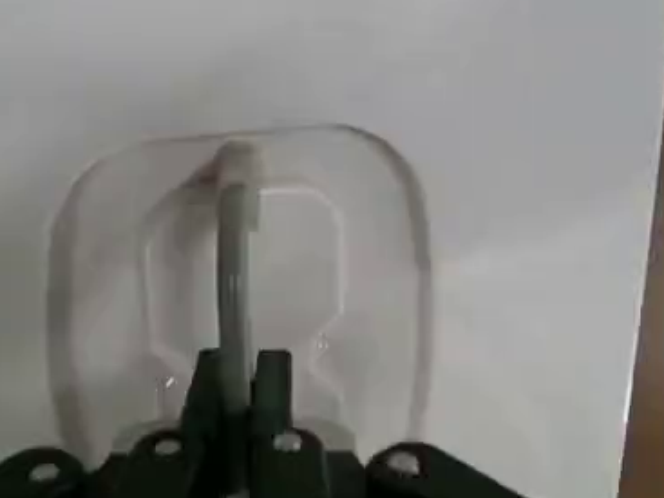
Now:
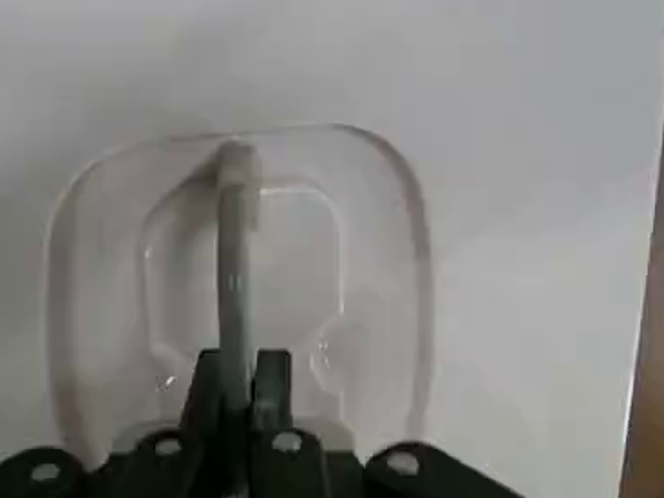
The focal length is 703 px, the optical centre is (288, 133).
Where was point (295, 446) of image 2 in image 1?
on the gripper
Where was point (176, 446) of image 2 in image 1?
on the gripper
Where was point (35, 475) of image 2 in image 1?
on the gripper
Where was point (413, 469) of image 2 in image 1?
on the gripper
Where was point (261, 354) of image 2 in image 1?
on the gripper
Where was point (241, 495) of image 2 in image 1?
on the gripper
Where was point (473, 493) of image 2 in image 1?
on the gripper
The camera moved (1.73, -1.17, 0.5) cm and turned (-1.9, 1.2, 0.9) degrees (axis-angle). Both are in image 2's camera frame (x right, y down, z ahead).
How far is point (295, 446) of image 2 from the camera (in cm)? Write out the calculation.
Same point in image 1: it moves with the camera, so can't triangulate
Estimated depth: about 10.7 cm
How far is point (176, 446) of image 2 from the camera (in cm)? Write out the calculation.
Same point in image 1: it moves with the camera, so can't triangulate
Estimated depth: about 10.9 cm
